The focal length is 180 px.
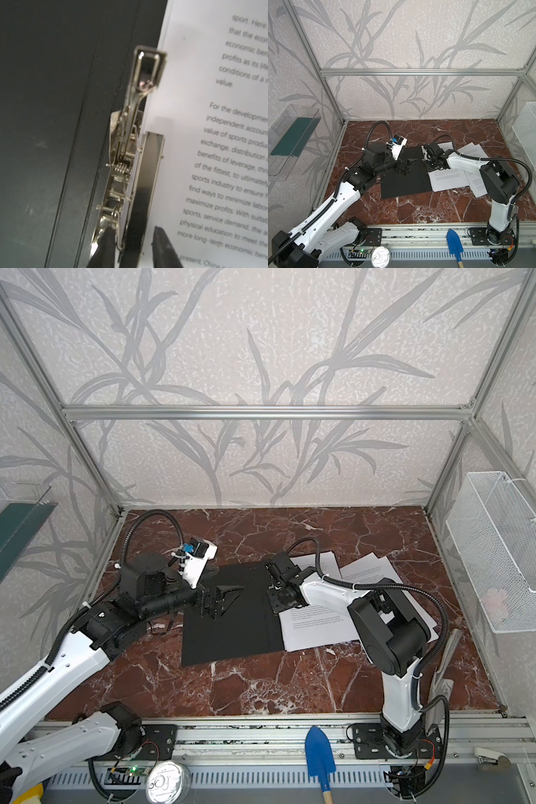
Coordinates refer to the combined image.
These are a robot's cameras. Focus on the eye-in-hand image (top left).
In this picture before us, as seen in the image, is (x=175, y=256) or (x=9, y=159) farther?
(x=9, y=159)

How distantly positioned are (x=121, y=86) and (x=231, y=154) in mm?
72

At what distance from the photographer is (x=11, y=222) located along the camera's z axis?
4.55 inches

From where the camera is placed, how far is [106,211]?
106 mm

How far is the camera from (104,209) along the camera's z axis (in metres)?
0.11

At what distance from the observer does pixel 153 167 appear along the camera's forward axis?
94 mm

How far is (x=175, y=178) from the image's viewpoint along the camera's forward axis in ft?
0.33

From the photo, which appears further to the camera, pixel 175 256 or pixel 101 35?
pixel 101 35

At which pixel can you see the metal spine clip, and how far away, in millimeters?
[131,152], 97 millimeters

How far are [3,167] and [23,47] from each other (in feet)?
0.24

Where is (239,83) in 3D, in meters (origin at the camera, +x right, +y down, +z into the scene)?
(0.057, -0.026, 0.098)

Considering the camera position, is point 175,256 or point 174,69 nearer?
point 175,256

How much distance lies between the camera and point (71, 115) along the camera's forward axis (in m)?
0.11

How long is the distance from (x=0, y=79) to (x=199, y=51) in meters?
0.12

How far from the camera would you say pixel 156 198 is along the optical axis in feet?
0.33

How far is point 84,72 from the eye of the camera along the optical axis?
0.359ft

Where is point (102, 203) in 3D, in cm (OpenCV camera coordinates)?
(-1.9, 3.9, 10.8)

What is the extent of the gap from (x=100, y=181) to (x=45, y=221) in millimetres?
44
